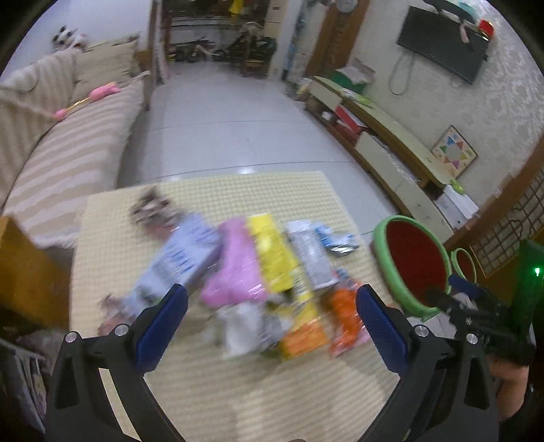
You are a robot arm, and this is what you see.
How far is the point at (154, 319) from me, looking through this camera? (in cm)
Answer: Depth: 7.1 centimeters.
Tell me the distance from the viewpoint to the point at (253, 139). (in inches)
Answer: Roughly 53.4 inches from the viewpoint.
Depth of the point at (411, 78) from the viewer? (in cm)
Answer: Around 106.3 centimeters.
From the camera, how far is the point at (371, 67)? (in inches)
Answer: Close to 53.5 inches.
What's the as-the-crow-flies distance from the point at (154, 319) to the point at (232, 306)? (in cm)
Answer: Close to 12.3 centimeters.
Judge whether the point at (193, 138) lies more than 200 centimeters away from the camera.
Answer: No
